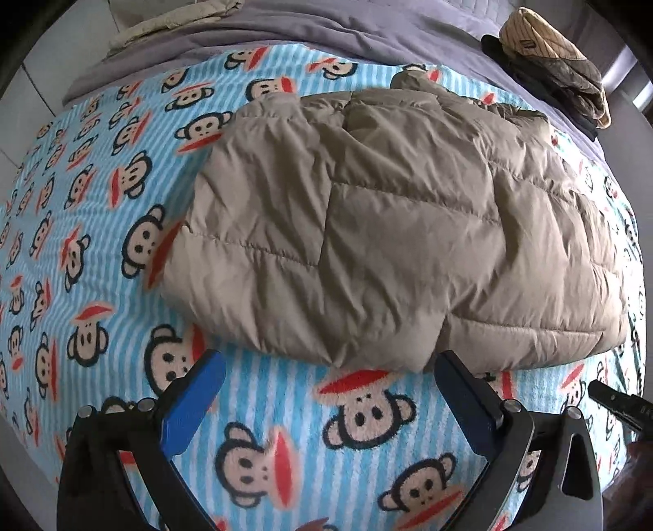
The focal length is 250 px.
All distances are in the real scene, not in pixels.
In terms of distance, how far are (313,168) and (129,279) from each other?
0.669 ft

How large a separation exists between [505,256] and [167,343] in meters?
0.270

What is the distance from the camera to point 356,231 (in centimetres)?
15.4

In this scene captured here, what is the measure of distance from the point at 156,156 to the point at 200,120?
75 mm

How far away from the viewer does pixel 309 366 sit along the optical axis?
0.625 ft

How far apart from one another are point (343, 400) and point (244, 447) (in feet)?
0.296

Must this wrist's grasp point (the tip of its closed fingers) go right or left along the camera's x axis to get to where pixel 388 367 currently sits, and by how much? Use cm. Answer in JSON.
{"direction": "right", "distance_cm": 4.1}

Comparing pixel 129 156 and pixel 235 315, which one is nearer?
pixel 235 315

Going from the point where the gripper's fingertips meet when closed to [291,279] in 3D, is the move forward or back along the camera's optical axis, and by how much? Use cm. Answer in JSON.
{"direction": "forward", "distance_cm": 3.4}

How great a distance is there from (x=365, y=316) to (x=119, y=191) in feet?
1.008

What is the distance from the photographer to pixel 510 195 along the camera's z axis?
14.6cm

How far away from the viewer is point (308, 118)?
0.183 meters

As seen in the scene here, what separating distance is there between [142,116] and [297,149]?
0.322 meters

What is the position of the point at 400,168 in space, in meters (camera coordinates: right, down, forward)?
(0.047, -0.072, 0.151)

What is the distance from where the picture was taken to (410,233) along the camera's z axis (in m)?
0.147

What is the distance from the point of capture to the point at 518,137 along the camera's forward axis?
16.5 centimetres

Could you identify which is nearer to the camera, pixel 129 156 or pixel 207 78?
pixel 129 156

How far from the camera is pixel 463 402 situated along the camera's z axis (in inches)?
2.85

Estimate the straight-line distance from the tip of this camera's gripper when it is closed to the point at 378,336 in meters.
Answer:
0.036

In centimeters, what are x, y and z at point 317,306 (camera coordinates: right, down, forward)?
(-0.7, 1.7, 15.9)

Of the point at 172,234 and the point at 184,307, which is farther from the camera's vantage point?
the point at 172,234

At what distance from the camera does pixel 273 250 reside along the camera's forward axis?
170 mm

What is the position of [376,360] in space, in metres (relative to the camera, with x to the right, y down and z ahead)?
(0.031, 0.054, 0.157)

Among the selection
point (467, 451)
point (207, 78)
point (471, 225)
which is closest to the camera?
point (471, 225)

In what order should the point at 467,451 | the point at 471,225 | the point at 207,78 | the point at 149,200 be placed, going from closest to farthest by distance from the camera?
the point at 471,225 → the point at 467,451 → the point at 149,200 → the point at 207,78

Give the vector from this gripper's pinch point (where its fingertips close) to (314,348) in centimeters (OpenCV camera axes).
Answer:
(-0.9, 1.1, 3.0)

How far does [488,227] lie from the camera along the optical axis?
5.63 inches
